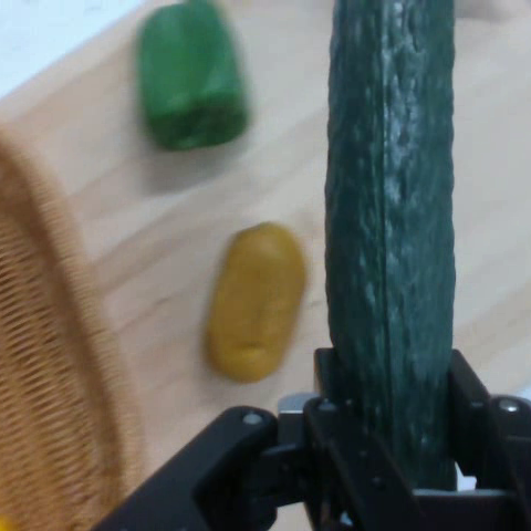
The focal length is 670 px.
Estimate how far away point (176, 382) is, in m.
0.411
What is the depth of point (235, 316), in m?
0.367
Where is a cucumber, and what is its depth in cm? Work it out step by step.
Location: (389, 259)
Edges: (326, 244), (453, 244)
Apparent size = 453 - 326 = 127 px
Real size ≈ 3.0 cm
Depth = focal length × real size / apparent size = 670 × 3.0 / 127 = 15.8 cm
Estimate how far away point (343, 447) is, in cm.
11.6
